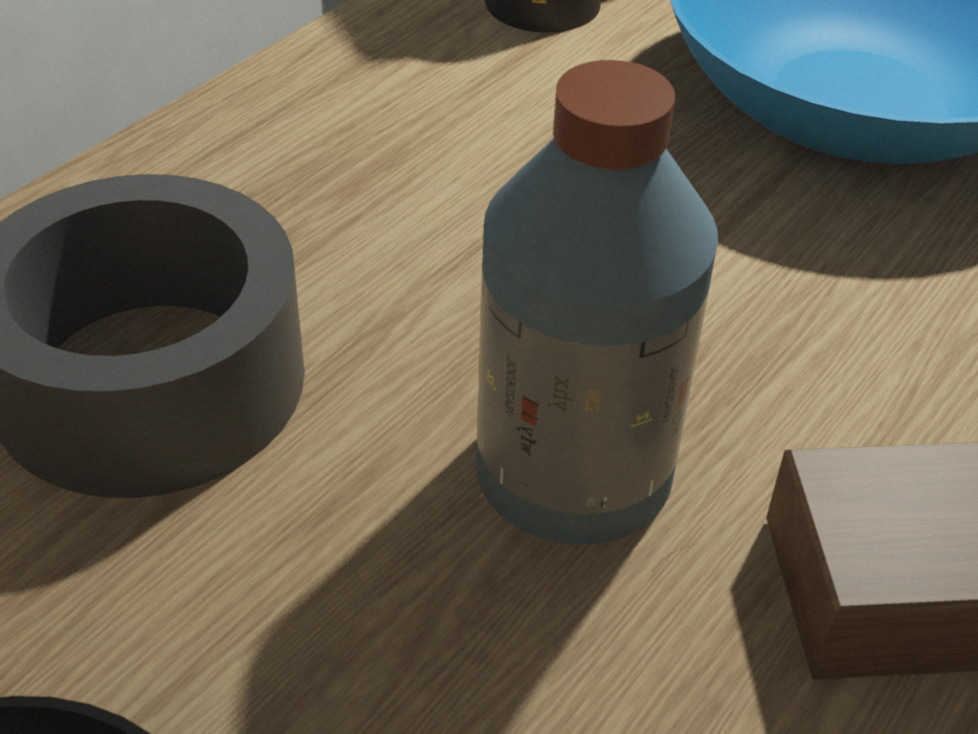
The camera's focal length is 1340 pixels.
**whether the bottle @ (592, 314) is farther from the viewer than point (214, 295)**
No

**From where the camera stands, is point (656, 666) or point (906, 32) closer?**
Closer: point (656, 666)

**Point (588, 637) closer than 80 cm to the lens?**
Yes

**how far between the bottle @ (592, 314) and point (906, 32)**
I get 35.1 cm.

**point (826, 648) further than 20 cm from cam**
Yes

**distance camera point (662, 211)**
Looks like 34.4 cm.

